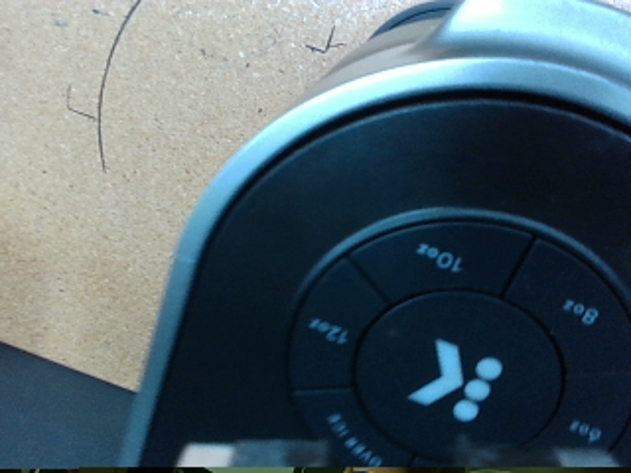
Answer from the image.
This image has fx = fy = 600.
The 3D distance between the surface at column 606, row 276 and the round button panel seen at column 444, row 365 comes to 3.3cm.
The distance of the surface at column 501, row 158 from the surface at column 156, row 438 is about 9.5cm.
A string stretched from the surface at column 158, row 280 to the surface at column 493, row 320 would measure 41.4cm.
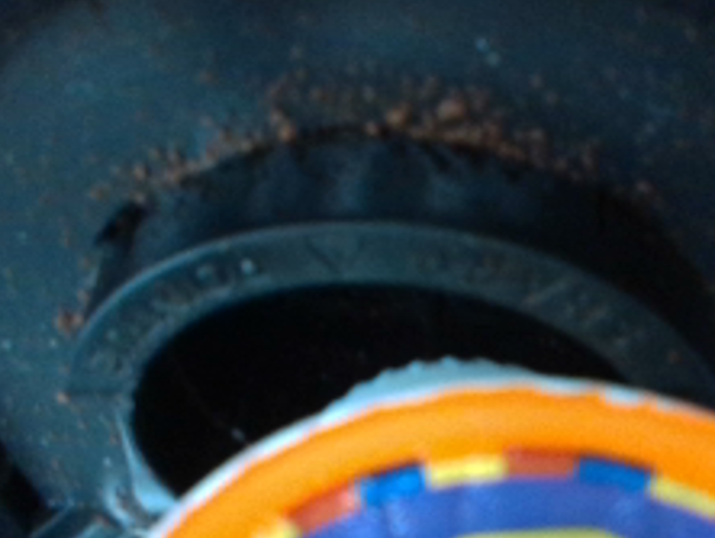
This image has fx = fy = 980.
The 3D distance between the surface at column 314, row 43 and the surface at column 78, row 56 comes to 1.7cm.
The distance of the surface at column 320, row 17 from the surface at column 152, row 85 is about 1.4cm.
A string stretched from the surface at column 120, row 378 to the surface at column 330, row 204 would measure 2.8cm.
